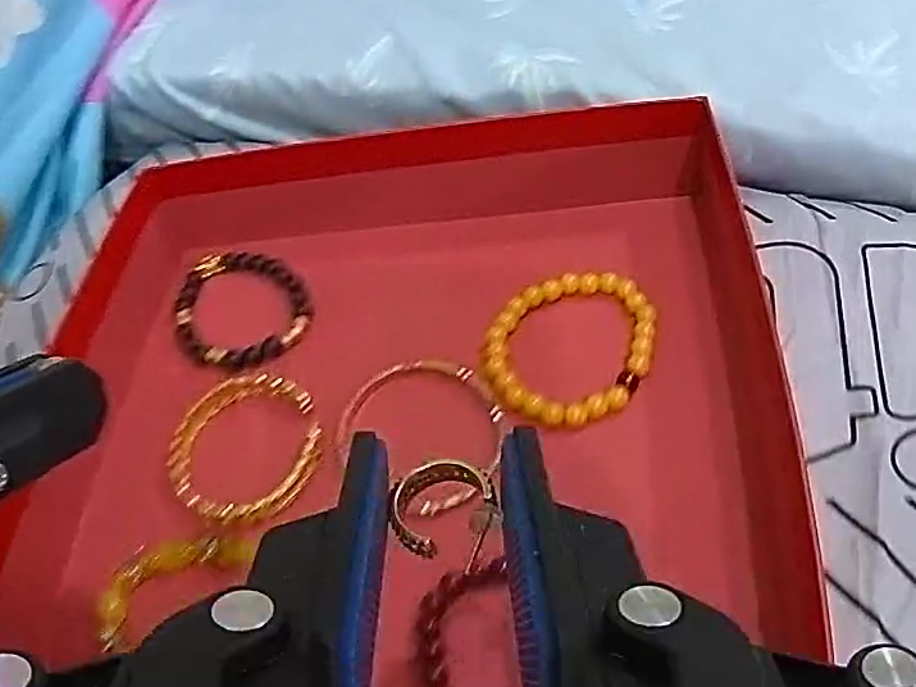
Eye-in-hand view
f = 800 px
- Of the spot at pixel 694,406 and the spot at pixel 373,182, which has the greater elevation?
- the spot at pixel 373,182
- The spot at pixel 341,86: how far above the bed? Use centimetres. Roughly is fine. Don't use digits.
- three centimetres
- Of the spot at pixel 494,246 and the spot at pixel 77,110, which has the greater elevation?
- the spot at pixel 77,110
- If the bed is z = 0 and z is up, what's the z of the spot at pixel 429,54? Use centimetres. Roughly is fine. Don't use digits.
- four centimetres
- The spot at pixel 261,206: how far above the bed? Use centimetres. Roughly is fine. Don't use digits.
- two centimetres
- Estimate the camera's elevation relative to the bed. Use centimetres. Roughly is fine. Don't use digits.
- twenty-two centimetres
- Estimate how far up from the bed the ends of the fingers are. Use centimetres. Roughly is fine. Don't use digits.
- ten centimetres
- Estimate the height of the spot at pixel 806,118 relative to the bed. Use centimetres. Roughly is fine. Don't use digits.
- three centimetres
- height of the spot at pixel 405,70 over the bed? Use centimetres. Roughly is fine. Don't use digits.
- three centimetres
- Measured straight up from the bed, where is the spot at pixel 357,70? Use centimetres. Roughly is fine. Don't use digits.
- three centimetres
